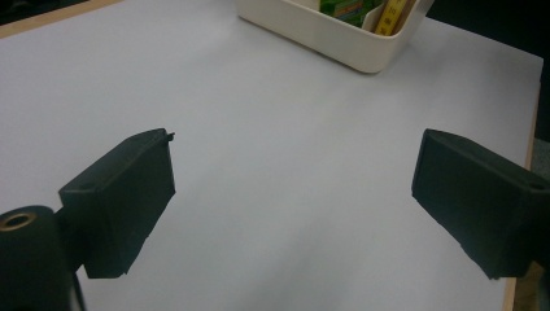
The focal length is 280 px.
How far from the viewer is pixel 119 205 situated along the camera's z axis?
6.7 cm

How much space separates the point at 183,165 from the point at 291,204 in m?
0.09

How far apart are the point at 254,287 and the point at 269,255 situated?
2.1cm

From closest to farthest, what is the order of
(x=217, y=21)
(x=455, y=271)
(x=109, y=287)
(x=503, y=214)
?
(x=503, y=214)
(x=109, y=287)
(x=455, y=271)
(x=217, y=21)

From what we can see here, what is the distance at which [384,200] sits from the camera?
217 millimetres

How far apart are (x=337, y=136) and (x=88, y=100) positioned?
23.1cm

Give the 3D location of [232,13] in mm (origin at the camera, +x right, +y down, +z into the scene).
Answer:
(-59, -200, 394)

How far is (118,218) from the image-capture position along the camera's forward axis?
6.6 cm

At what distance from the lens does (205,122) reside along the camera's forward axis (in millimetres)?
253

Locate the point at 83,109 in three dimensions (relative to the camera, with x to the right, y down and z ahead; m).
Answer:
(-0.171, -0.041, 0.250)

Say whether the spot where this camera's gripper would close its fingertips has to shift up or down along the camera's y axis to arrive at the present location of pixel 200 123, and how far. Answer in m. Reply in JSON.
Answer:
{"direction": "up", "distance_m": 0.024}

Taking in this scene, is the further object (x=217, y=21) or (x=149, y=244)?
(x=217, y=21)

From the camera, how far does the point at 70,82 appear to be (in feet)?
0.89

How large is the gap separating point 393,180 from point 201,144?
16.1 cm

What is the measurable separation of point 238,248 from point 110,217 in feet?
0.42

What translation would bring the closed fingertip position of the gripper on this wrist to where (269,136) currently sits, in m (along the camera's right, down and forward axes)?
(-0.010, -0.012, 0.141)

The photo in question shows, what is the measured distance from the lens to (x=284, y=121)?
264mm

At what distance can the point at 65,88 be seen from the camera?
0.27 metres

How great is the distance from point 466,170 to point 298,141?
0.18 meters

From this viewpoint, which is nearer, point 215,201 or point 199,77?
point 215,201

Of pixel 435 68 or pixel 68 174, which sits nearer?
pixel 68 174

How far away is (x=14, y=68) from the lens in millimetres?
277

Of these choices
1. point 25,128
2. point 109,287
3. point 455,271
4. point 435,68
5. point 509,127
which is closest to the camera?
point 109,287

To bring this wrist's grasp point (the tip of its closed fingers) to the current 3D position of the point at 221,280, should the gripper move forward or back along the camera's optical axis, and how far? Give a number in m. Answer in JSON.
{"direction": "forward", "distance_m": 0.062}

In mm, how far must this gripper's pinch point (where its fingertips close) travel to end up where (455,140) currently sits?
55

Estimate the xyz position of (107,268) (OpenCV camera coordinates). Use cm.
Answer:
(-4.0, 2.7, 6.6)

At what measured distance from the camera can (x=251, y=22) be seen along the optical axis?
0.38m
